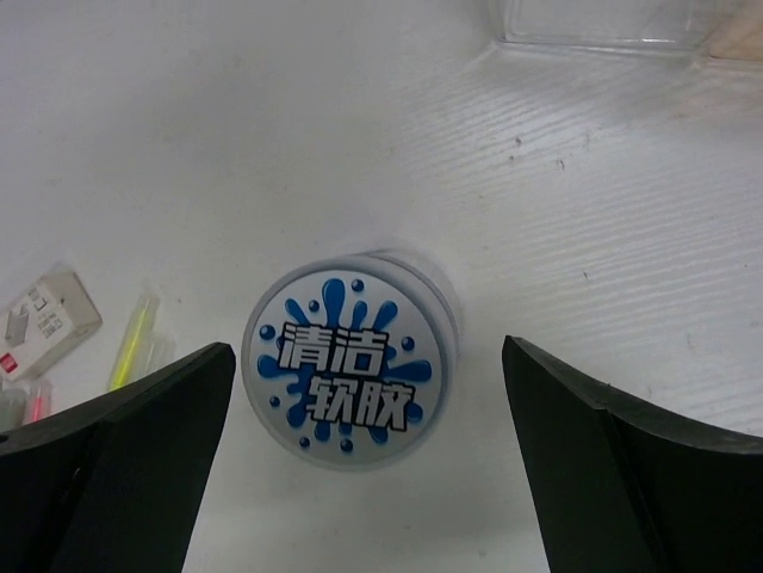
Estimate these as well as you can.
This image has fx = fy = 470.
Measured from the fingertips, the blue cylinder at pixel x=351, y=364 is 0.6 inches away.
